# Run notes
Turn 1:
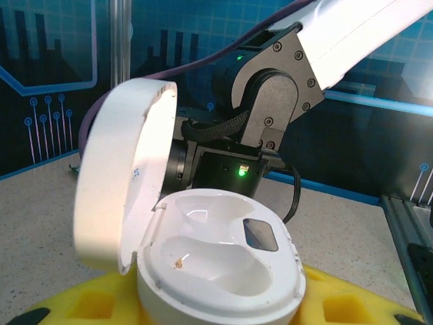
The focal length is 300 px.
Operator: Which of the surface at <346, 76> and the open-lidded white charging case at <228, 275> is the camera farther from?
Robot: That's the surface at <346, 76>.
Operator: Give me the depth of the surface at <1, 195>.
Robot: It's 50.7cm away.
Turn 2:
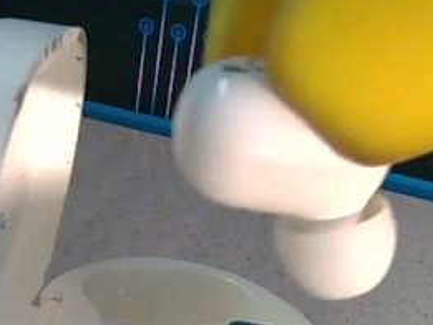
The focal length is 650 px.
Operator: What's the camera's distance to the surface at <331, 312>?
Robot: Somewhere near 41.0cm.
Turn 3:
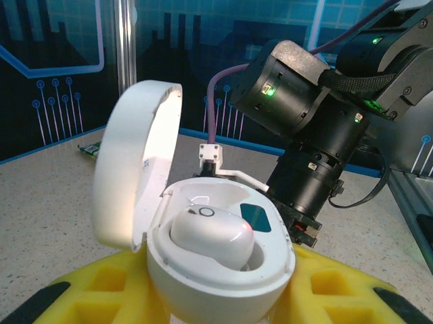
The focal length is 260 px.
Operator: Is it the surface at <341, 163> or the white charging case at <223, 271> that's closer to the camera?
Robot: The white charging case at <223, 271> is the nearer one.
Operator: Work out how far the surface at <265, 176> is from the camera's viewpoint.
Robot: It's 53.9cm away.
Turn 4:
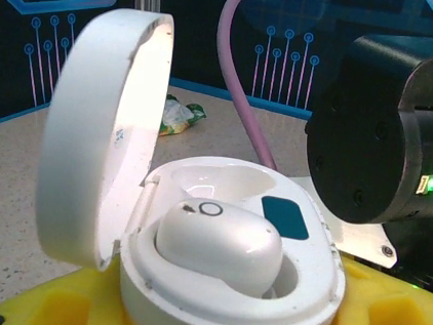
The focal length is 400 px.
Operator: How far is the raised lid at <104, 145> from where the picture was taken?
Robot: Roughly 5.2cm.
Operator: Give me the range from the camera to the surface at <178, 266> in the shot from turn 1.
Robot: The depth is 6.1cm.
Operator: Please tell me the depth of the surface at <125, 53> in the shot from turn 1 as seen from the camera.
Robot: Somewhere near 81.6cm.
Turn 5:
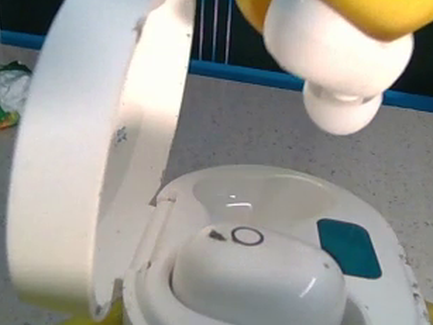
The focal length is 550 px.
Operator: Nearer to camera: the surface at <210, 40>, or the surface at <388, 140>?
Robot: Looks like the surface at <388, 140>.
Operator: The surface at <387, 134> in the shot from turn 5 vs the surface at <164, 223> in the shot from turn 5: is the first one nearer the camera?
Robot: no
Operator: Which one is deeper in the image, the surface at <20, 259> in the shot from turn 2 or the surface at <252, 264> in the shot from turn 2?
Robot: The surface at <252, 264> in the shot from turn 2 is more distant.
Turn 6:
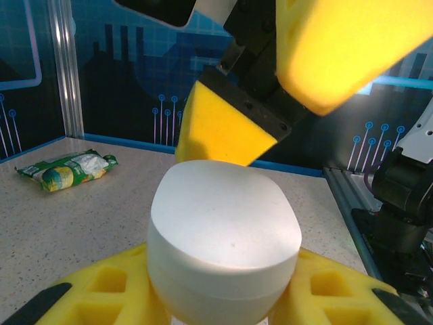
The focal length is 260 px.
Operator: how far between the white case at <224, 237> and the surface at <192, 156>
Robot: The distance is about 7.1cm.
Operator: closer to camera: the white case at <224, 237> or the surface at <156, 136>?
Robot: Should be the white case at <224, 237>.
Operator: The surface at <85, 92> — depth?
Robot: 75.5cm, roughly.
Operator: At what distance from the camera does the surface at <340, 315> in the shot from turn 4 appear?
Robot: Depth: 6.3cm.
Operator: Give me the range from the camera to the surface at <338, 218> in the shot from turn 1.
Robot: About 57.7cm.
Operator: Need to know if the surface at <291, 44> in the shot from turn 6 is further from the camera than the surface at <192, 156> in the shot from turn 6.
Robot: no
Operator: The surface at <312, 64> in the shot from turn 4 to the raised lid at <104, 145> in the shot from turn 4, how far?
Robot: It comes to 72.1cm.
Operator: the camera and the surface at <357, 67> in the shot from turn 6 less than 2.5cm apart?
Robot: no
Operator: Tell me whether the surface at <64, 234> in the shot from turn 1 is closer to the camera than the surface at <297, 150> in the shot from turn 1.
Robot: yes
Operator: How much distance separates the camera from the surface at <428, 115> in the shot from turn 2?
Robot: It's roughly 5.2cm from the lens.
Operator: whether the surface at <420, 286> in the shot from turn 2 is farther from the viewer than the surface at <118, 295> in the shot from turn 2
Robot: yes
